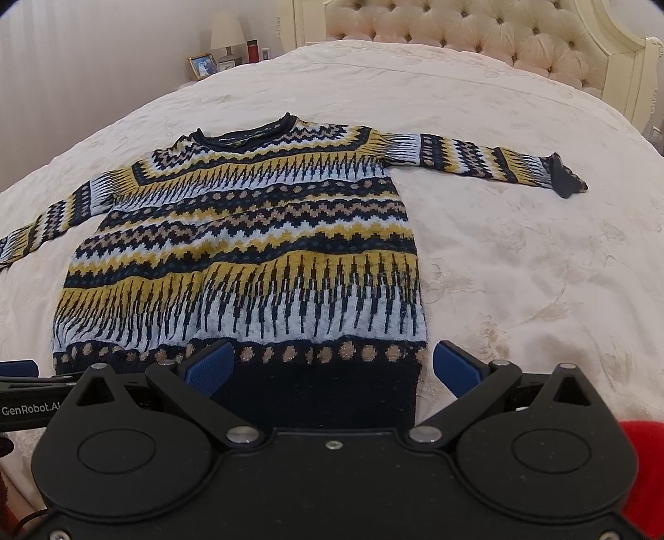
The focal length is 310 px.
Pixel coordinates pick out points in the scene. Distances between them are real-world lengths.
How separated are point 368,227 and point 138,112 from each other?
0.81m

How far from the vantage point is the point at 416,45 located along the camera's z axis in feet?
2.79

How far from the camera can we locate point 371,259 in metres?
0.24

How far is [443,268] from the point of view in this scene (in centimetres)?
25.2

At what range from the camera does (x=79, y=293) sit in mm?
224

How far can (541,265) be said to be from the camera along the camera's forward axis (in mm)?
253

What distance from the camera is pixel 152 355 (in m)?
0.19

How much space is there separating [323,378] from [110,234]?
0.28 m

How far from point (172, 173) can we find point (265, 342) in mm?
345

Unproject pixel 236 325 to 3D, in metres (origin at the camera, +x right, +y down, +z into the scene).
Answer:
(-0.073, 0.035, 0.208)

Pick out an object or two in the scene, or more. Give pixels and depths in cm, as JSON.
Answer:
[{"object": "red bottle", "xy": [252, 51], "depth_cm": 124.1}, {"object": "lamp", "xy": [227, 37], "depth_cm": 118.3}]

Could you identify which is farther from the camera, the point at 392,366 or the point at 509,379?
the point at 392,366

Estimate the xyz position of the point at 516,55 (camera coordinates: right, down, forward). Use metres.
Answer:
(0.658, -0.820, 0.783)

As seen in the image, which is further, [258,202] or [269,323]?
[258,202]

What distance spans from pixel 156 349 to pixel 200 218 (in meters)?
0.16

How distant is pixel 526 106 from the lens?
1.921 ft

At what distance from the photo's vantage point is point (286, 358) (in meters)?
0.19

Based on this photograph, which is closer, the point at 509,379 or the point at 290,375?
the point at 509,379
